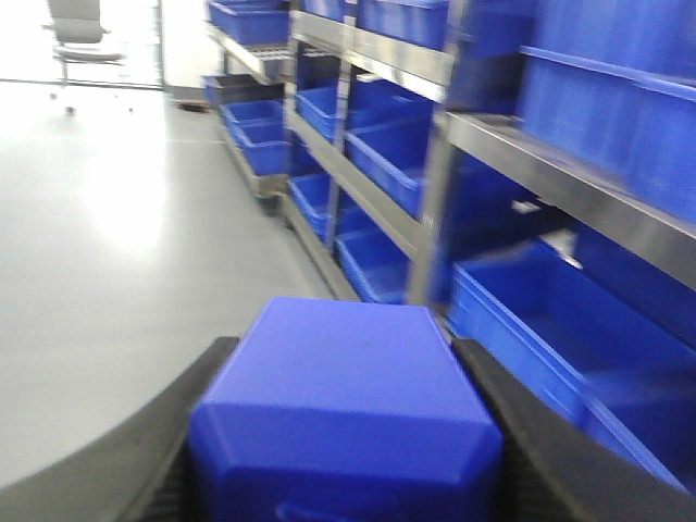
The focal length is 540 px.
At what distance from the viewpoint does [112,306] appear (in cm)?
193.1

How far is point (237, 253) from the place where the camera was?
2394 mm

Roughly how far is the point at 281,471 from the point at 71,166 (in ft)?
11.43

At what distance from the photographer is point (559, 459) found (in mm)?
76

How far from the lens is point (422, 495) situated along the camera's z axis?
7.9cm

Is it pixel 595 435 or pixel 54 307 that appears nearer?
pixel 595 435

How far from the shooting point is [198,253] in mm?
2357

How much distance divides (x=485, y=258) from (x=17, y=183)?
257.9 centimetres

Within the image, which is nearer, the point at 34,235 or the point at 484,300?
the point at 484,300

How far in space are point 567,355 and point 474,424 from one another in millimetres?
1312

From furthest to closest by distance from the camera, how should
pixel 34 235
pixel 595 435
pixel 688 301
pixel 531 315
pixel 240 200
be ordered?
pixel 240 200 → pixel 34 235 → pixel 531 315 → pixel 688 301 → pixel 595 435

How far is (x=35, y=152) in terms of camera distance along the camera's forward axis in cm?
328.2

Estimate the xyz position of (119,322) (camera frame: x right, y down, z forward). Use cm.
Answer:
(-77.9, 27.2, 185.0)

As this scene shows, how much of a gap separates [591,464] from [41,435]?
5.277ft

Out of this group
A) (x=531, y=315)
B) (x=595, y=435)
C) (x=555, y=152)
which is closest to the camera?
(x=595, y=435)

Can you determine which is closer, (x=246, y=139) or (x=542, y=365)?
(x=542, y=365)

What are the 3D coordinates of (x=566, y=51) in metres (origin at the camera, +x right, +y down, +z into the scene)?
(0.394, -0.345, 0.973)

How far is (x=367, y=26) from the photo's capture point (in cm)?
161.2

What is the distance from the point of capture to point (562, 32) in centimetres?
97.2

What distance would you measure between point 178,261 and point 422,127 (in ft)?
3.81

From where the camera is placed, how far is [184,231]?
2540 mm

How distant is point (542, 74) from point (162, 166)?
2.73 m

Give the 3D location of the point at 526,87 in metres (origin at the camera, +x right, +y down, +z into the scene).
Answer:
(0.355, -0.307, 1.065)
